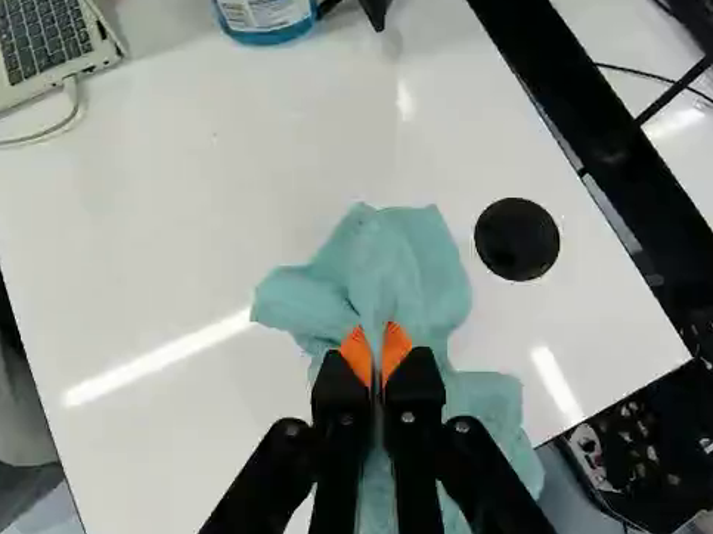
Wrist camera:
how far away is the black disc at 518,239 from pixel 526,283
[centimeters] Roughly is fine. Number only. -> 5
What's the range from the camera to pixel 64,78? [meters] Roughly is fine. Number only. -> 0.41
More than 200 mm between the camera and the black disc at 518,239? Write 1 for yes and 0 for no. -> 1
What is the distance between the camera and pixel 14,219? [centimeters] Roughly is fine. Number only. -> 39
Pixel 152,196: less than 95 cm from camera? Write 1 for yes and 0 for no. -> 1
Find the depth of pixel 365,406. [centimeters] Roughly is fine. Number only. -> 12
